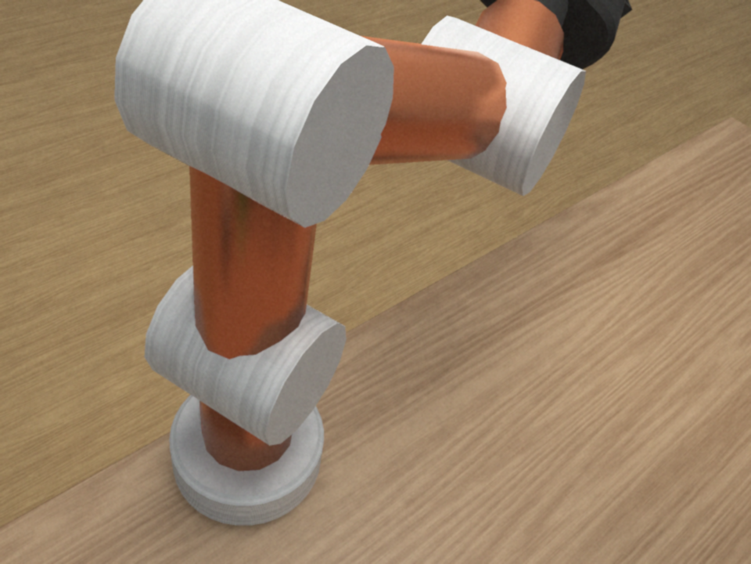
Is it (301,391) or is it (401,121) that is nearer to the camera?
(401,121)

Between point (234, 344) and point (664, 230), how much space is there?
0.50 meters

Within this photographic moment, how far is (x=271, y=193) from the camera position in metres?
0.26

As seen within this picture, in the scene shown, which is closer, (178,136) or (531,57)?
(178,136)

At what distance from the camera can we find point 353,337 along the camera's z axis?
55.8 centimetres

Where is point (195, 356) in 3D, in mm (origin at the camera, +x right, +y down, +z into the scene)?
(-89, 37, 359)

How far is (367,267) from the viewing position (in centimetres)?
155.3

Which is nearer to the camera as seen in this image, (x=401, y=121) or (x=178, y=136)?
(x=178, y=136)

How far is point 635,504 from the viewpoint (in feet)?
1.61

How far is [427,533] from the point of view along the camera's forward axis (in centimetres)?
45.9

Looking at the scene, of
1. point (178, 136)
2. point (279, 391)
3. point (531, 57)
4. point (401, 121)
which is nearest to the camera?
point (178, 136)

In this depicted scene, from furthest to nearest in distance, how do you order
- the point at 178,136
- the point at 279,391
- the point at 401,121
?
the point at 279,391, the point at 401,121, the point at 178,136

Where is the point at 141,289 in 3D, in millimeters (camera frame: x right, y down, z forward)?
(-465, 15, 1431)

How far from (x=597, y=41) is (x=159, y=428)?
1.00 metres

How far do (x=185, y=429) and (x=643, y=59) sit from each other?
7.535 feet

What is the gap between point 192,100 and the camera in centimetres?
25.2

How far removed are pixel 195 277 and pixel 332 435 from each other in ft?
0.67

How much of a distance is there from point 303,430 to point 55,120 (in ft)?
5.13

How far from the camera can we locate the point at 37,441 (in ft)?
3.89

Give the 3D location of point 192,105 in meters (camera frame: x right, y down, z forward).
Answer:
(-0.064, -0.062, 0.252)

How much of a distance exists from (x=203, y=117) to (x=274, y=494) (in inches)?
9.97

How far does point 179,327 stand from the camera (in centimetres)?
36.2

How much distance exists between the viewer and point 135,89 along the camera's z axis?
26.2 cm
